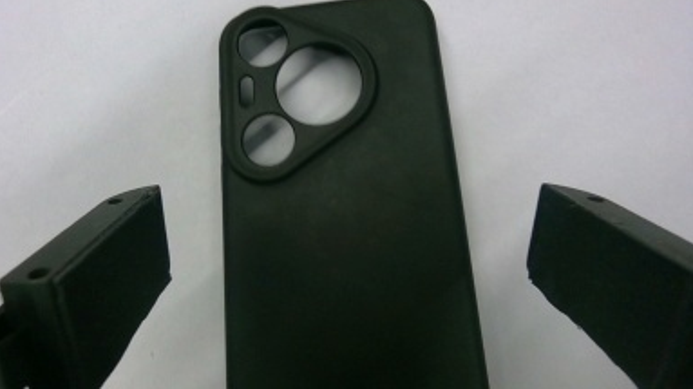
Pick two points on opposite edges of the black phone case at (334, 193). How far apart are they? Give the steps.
Physical size ≈ 7.9 cm
Endpoints: (223, 197), (458, 190)
Size in pixels = √((458 - 223)² + (197 - 190)²) = 235 px
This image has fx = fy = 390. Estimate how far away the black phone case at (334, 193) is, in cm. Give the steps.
Distance = focal length · physical size / size in pixels = 390 · 7.9 / 235 = 13.1 cm
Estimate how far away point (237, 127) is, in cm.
13.8
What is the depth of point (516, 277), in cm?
12.5
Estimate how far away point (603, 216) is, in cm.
7.2
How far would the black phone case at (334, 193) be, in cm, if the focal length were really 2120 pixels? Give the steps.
Distance = focal length · physical size / size in pixels = 2120 · 7.9 / 235 = 71.3 cm
